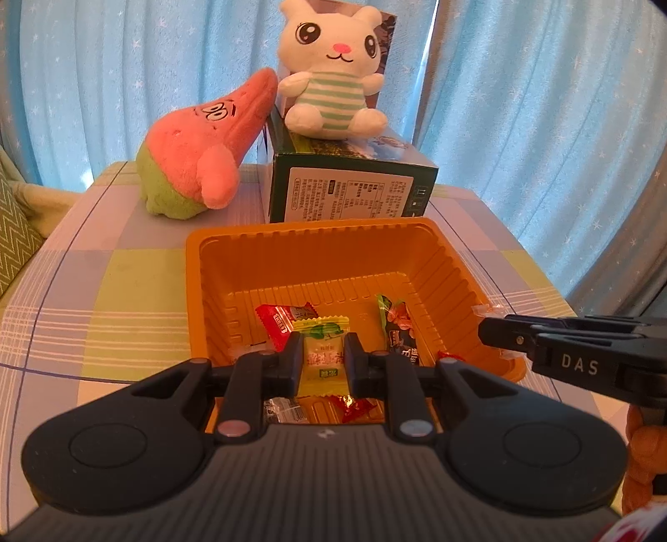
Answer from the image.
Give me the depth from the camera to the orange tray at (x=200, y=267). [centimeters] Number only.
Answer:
23.8
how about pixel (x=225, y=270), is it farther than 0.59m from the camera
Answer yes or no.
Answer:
No.
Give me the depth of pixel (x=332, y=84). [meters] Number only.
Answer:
0.291
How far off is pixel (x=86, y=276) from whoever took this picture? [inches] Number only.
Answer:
11.0
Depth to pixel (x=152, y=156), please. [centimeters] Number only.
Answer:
32.9
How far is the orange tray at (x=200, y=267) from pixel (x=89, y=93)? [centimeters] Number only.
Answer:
78.4
